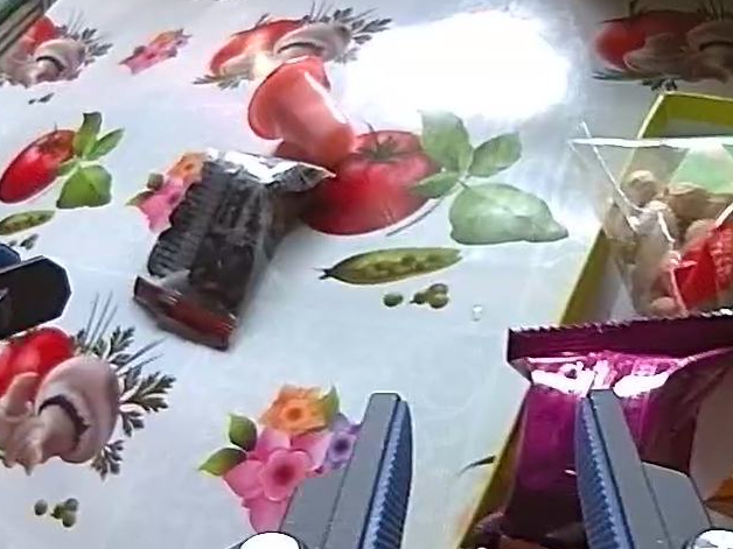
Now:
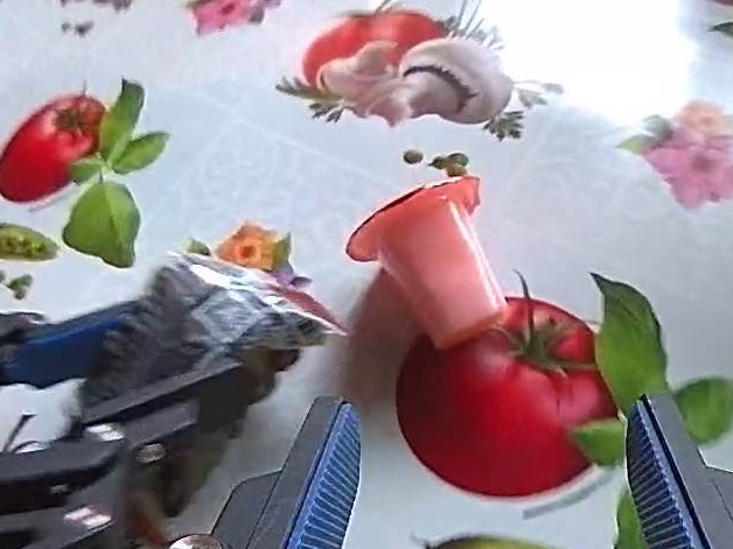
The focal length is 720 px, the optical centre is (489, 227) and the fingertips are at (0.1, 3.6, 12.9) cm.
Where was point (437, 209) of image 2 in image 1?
[296, 79]
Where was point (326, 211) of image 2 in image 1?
[236, 130]
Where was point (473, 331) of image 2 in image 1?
[339, 154]
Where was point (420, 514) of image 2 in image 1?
[319, 256]
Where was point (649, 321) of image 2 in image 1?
[454, 121]
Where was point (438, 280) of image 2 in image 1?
[307, 118]
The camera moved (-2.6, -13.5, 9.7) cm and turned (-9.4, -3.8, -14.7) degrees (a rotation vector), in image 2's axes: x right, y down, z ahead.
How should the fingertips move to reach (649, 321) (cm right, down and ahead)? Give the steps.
In image 1: (454, 121)
Lens distortion: small
Corrected for the turn = (454, 121) rotated by (9.4, 3.8, 14.7) degrees = (546, -2)
Parallax in y = -2 − 321 = -323 px
Pixels from centre = -2 − 227 = -229 px
Depth = (focal length × move down − pixels from centre × move ahead) / parallax = (720 × (-13.5) − (-229) × 9.7) / (-323) = (-9720 − (-2221.3)) / (-323) = -7498.7 / (-323) = 23.2 cm
Right of the camera ≈ 5.3 cm
Down from the camera ≈ 3.1 cm
Offset = (right, down, depth) − fingertips = (5.3, 3.1, 23.2) − (0.1, 3.6, 12.9) = (5.2, -0.5, 10.3) cm
If I closed now, would that point be between the fingertips? no
